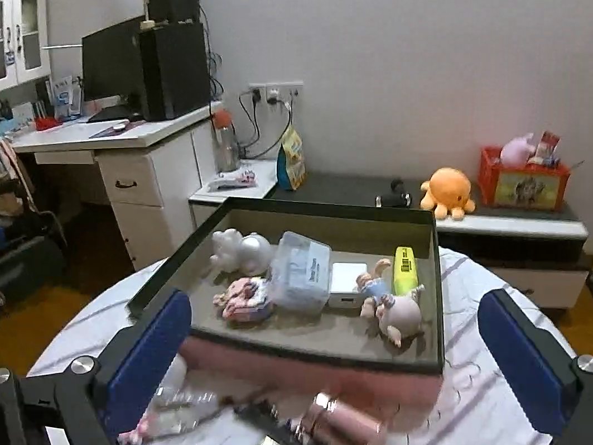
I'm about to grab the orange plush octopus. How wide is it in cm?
Best guess: 16.7 centimeters.
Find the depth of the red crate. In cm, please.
106.7 centimeters.
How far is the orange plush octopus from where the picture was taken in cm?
Approximately 106.8 centimeters.
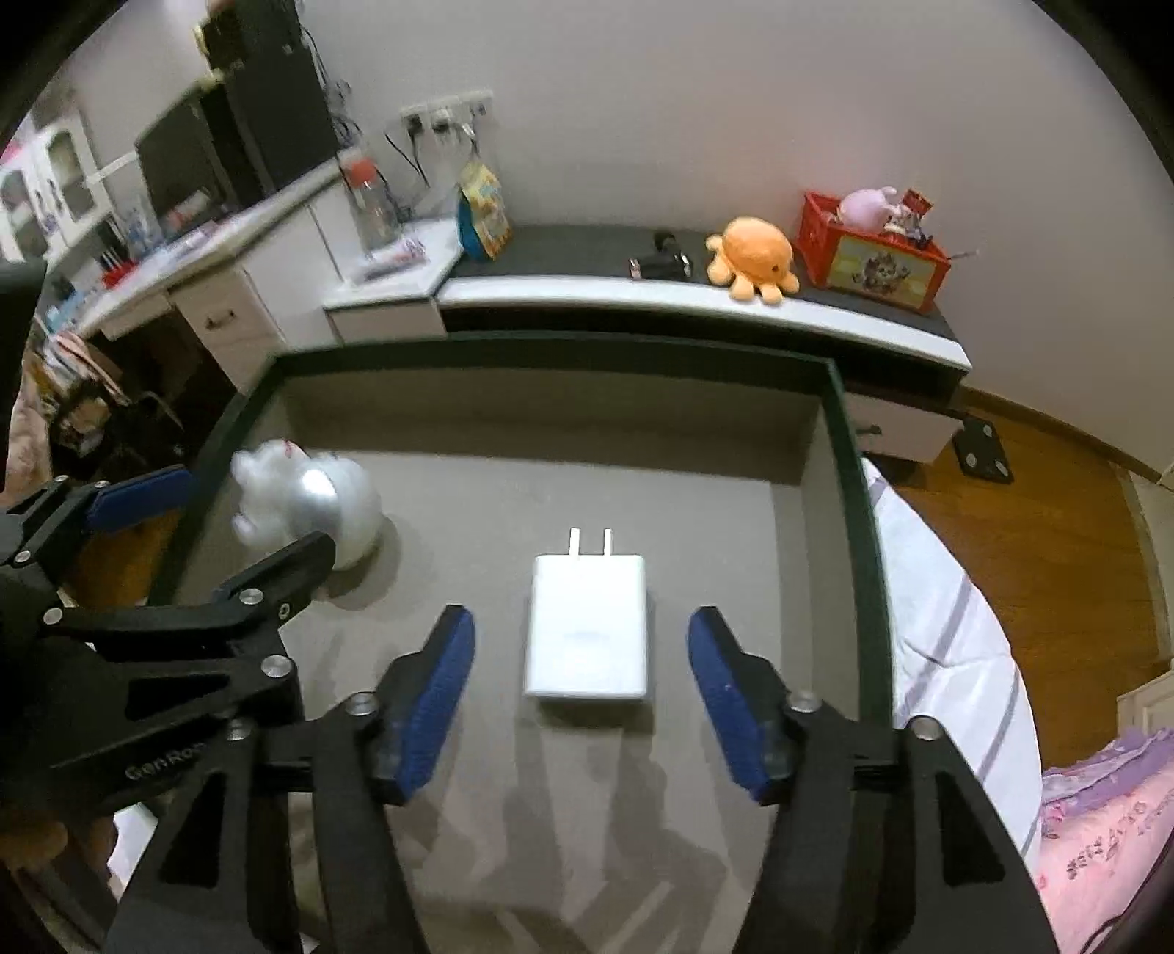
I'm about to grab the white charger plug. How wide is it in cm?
Best guess: 3.9 centimeters.
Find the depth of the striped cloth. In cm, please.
14.1 centimeters.
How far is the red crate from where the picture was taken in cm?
Approximately 67.6 centimeters.
